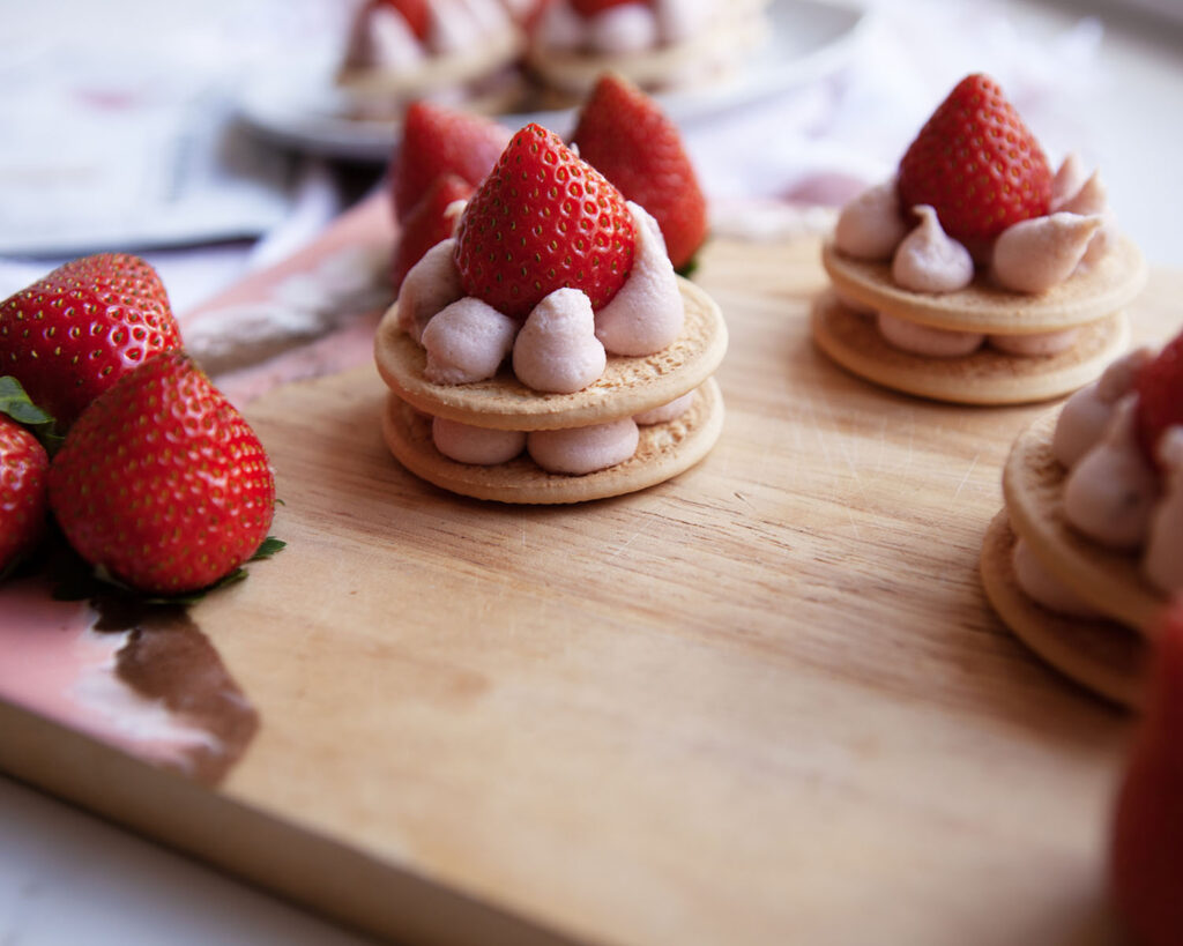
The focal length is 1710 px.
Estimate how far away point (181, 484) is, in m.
0.277
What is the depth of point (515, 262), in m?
0.299
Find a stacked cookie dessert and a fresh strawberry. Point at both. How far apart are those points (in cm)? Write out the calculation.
Stacked cookie dessert: pixel (549, 341), depth ≈ 29.8 cm
Fresh strawberry: pixel (163, 482), depth ≈ 27.6 cm
Offset in the image plane ≈ 6.6 cm
Depth offset = 29.8 − 27.6 = 2.2 cm
Distance = √(offset in the image plane² + depth offset²) = √(6.6² + 2.2²) = 7.0 cm
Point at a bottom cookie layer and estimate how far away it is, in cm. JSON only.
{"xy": [557, 488], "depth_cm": 31.0}
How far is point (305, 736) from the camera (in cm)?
26.5
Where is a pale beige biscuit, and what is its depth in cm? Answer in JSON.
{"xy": [560, 408], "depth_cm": 29.8}
